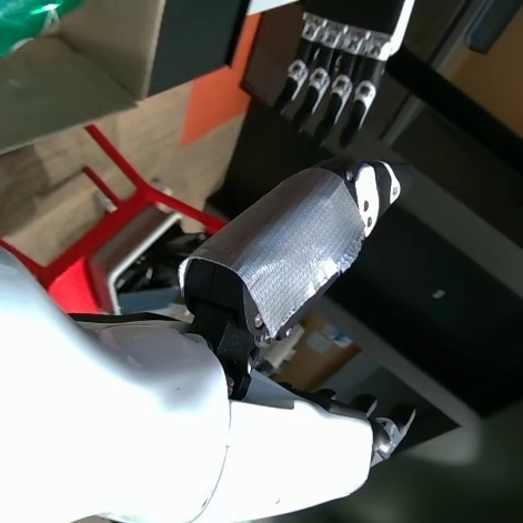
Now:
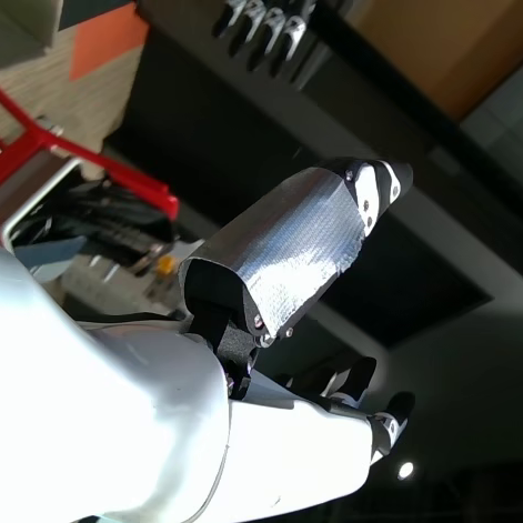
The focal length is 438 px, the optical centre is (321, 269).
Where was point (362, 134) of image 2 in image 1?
[453, 188]
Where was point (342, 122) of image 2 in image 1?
[432, 176]
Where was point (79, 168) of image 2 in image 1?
[179, 222]
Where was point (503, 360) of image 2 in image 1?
out of view
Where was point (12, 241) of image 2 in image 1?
[117, 289]
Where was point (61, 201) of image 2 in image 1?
[162, 252]
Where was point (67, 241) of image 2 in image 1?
[163, 290]
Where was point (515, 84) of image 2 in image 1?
out of view
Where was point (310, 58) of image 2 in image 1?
[400, 114]
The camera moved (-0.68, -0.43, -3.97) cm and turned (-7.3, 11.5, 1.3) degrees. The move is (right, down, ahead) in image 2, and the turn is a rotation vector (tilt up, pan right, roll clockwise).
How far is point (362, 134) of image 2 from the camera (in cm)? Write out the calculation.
Same point in image 1: (453, 188)
Lens distortion: small
With the camera's turn undone = (453, 188) rotated by (7.3, -11.5, -1.3) degrees = (362, 131)
Shift in y = 131 − 134 = -3 px, too small to triangulate
Estimated depth ≈ 228.5 cm
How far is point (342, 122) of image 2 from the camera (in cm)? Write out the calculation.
Same point in image 1: (432, 176)
Lens distortion: small
With the camera's turn undone = (432, 176) rotated by (7.3, -11.5, -1.3) degrees = (341, 118)
Shift in y = 118 − 122 = -4 px, too small to triangulate
Estimated depth ≈ 227.6 cm
